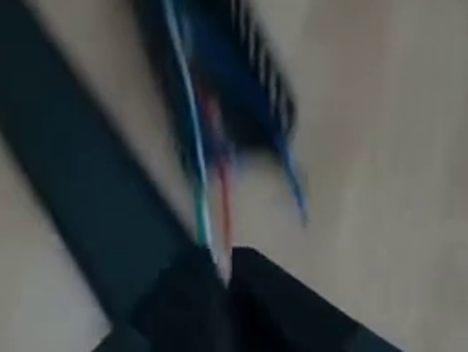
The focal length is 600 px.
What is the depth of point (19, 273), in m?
0.270
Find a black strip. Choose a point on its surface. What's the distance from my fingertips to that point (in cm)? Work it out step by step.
Where the fingertips would meet: pixel (221, 272), depth ≈ 10.9 cm
Black strip: pixel (118, 225), depth ≈ 27.8 cm
Forward = object depth − fingertip depth = 27.8 − 10.9 = 16.9 cm
Right of the fingertips ≈ -3.1 cm
Down from the fingertips ≈ 0.7 cm
Straight-line distance = √(forward² + right² + down²) = √(16.9² + (-3.1)² + 0.7²) = 17.2 cm
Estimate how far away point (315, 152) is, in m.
0.295
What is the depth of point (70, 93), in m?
0.316
